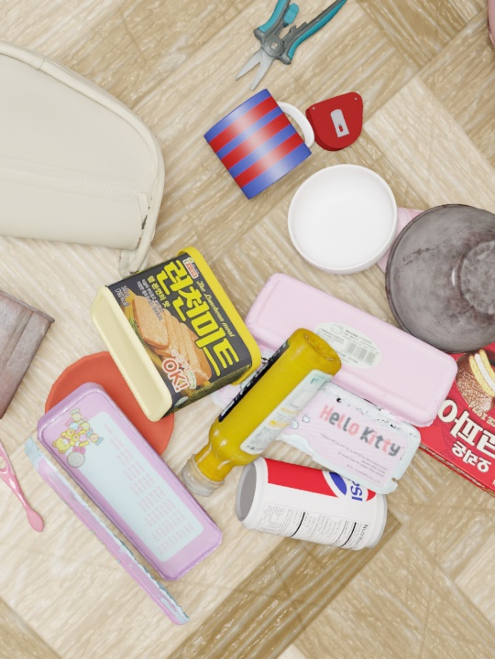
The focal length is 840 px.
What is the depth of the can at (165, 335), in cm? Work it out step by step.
Edges: (138, 272), (205, 396)
True size ≈ 12.9 cm
Apparent size = √((205 − 138)² + (396 − 272)²) = 141 px
Distance from the camera = focal length × true size ÷ apparent size = 840 × 12.9 ÷ 141 = 76.9 cm
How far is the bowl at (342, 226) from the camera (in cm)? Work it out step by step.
Edges: (287, 219), (398, 219)
True size ≈ 10.8 cm
Apparent size = 398 − 287 = 111 px
Distance from the camera = focal length × true size ÷ apparent size = 840 × 10.8 ÷ 111 = 81.7 cm
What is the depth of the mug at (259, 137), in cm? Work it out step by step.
Edges: (224, 167), (300, 111)
True size ≈ 9.2 cm
Apparent size = √((300 − 224)² + (167 − 111)²) = 94 px
Distance from the camera = focal length × true size ÷ apparent size = 840 × 9.2 ÷ 94 = 82.2 cm
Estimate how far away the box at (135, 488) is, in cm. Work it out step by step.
Edges: (32, 436), (187, 620)
True size ≈ 21.1 cm
Apparent size = √((187 − 32)² + (620 − 436)²) = 241 px
Distance from the camera = focal length × true size ÷ apparent size = 840 × 21.1 ÷ 241 = 73.5 cm
